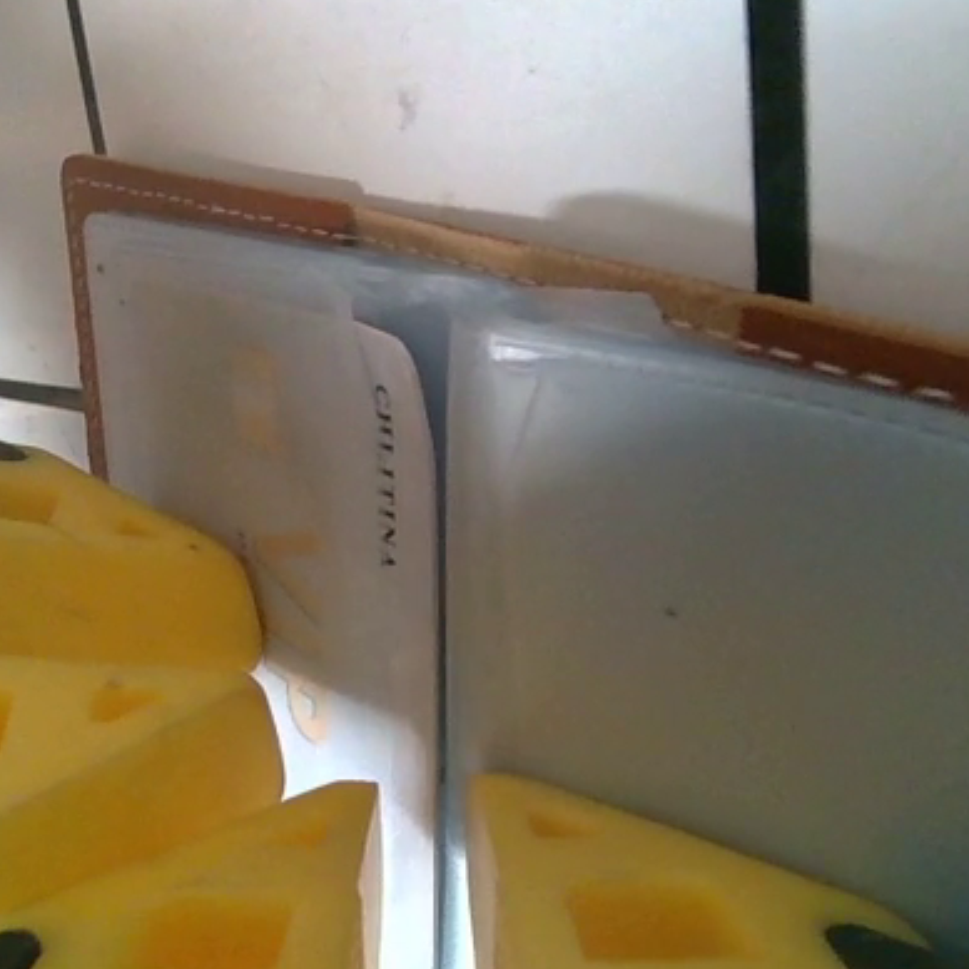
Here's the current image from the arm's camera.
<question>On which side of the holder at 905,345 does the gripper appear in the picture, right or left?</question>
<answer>left</answer>
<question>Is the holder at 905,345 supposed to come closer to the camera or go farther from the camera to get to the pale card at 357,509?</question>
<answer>farther</answer>
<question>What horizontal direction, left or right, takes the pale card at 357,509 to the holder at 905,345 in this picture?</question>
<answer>right</answer>
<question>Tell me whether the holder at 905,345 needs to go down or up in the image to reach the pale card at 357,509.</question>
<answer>down</answer>
